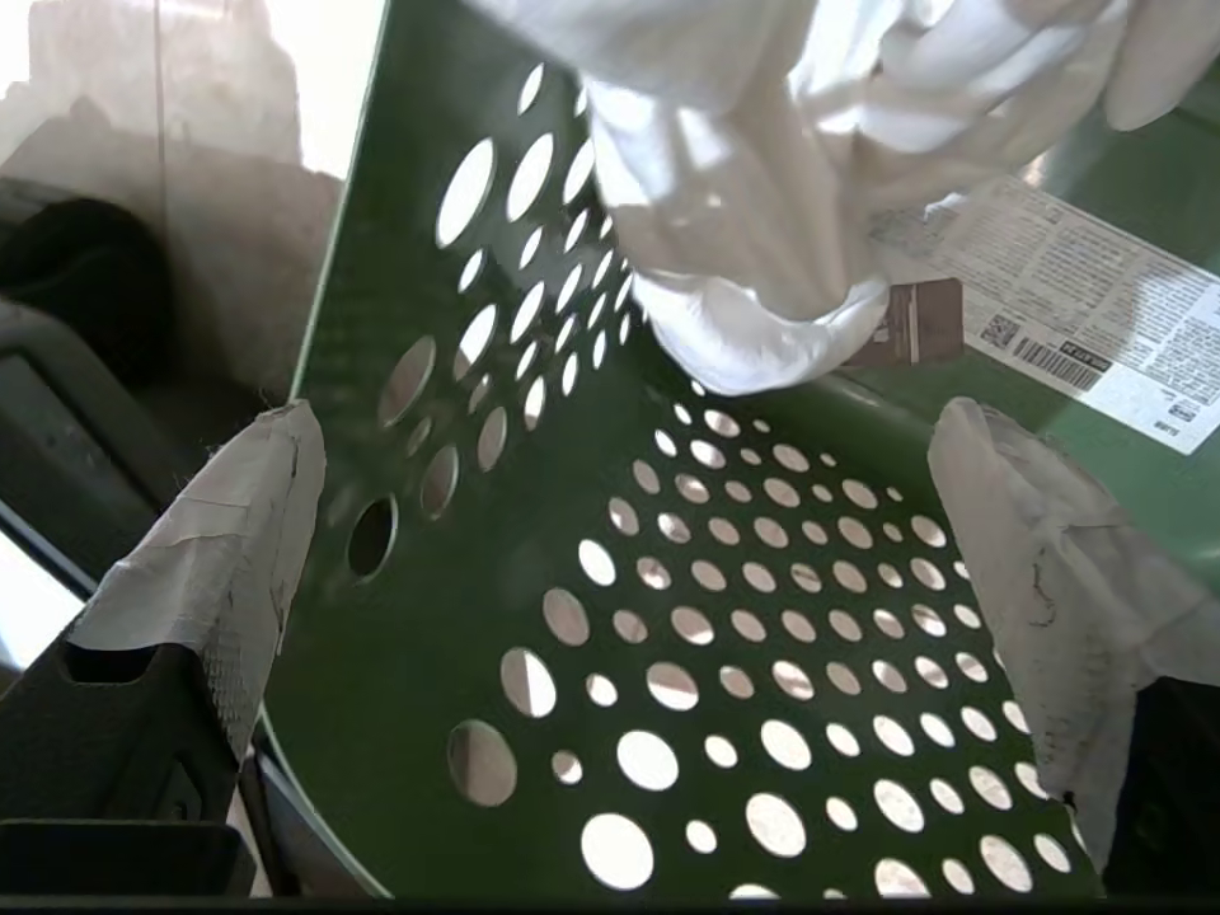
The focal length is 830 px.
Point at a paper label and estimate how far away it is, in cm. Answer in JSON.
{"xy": [1108, 319], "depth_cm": 34.8}
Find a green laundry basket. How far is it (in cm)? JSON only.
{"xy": [639, 690], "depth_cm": 24.8}
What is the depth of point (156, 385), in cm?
50.1
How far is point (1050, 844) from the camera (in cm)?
25.5
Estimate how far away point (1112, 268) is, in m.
0.340
